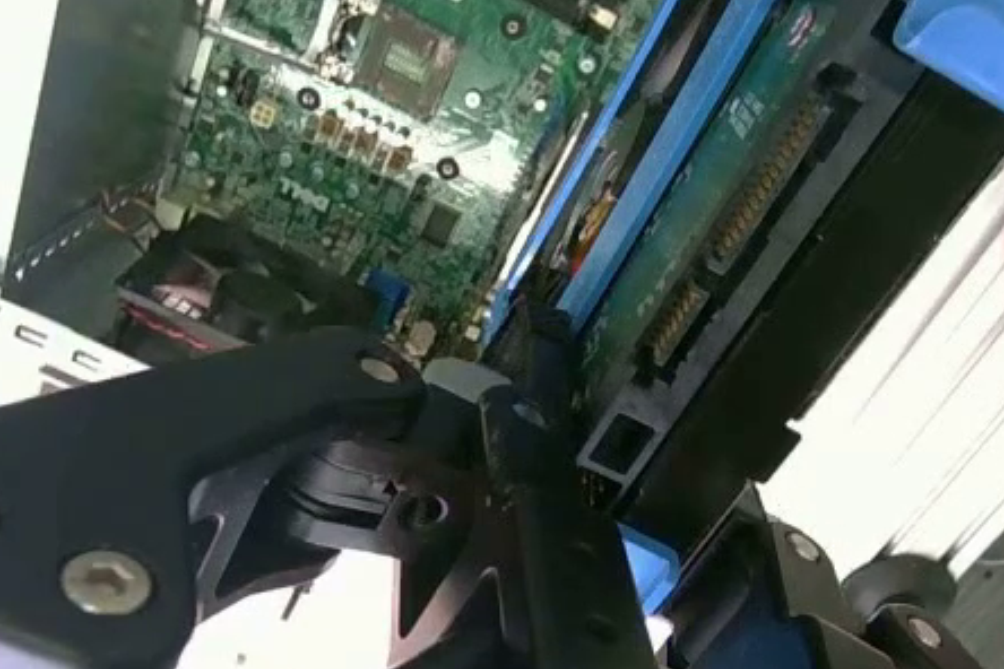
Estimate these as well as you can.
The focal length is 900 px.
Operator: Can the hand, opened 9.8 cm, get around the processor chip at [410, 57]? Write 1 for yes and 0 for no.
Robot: 1
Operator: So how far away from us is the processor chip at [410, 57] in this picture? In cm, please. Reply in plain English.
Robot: 42.3 cm, roughly.
